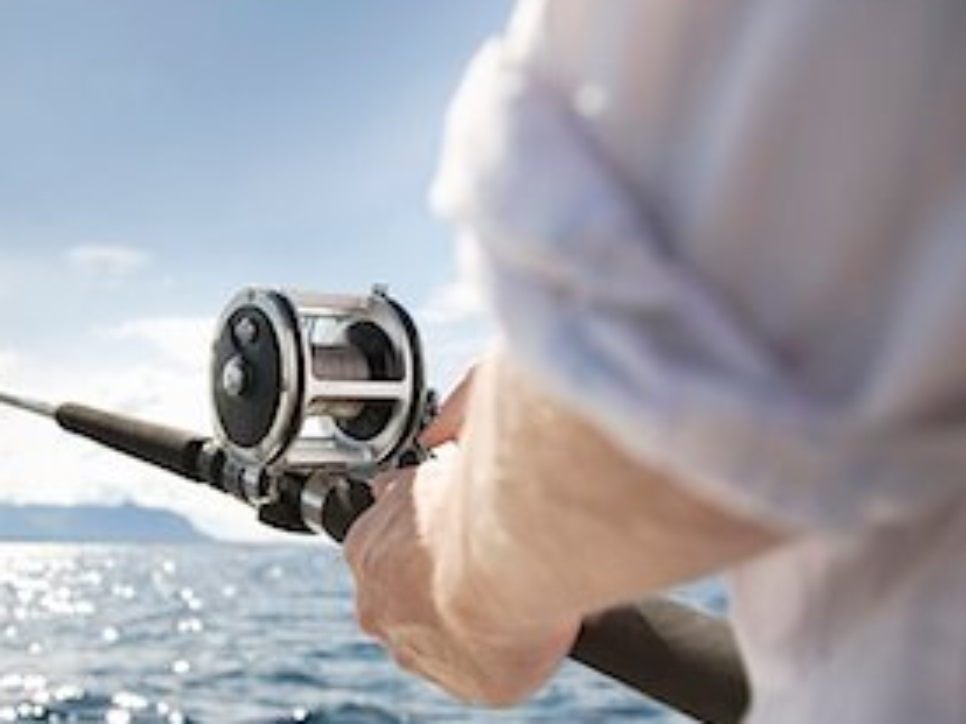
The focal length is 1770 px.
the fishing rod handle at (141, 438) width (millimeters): 26
